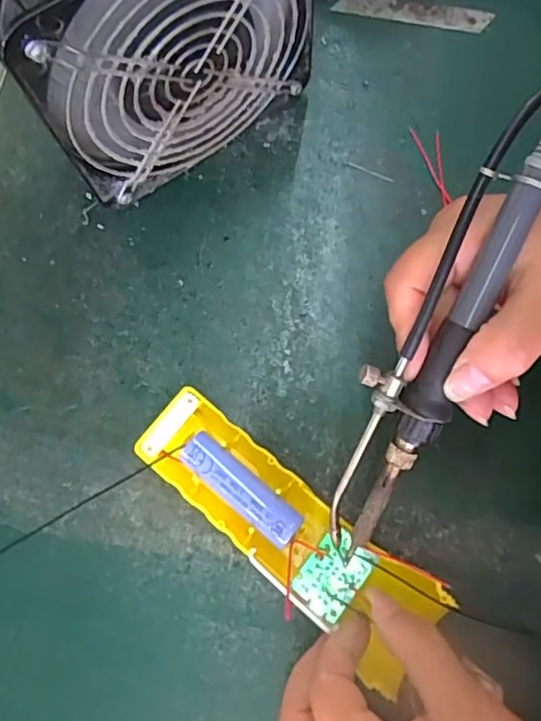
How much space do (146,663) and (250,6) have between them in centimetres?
31.5

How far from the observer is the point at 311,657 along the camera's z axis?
27.8cm

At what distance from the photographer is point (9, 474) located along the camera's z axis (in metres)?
0.328

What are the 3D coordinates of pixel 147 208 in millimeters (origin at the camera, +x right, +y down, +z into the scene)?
(-73, -91, 354)

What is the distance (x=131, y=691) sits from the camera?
0.307 m

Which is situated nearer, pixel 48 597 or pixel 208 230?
pixel 48 597

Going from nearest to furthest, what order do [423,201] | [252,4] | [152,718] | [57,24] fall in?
[57,24]
[252,4]
[152,718]
[423,201]

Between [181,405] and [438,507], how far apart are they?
14.0cm

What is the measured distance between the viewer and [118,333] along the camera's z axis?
34.0 cm

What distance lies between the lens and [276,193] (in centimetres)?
35.4

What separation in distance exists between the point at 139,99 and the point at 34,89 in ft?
0.176

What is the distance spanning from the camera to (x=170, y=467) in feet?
1.007

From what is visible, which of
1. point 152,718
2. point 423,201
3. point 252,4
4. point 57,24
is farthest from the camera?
point 423,201

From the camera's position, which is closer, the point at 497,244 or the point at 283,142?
the point at 497,244

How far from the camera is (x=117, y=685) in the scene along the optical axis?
0.308 m

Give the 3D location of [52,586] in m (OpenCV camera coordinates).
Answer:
(-0.107, 0.109, 0.317)

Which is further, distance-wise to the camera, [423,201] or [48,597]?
[423,201]

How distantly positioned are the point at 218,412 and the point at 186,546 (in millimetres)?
68

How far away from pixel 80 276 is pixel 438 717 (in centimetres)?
26.9

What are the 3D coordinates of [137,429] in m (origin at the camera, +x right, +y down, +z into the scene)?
(-0.070, 0.035, 0.330)

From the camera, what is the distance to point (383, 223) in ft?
1.140

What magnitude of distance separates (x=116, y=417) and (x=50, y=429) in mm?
35

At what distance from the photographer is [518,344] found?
0.226 meters
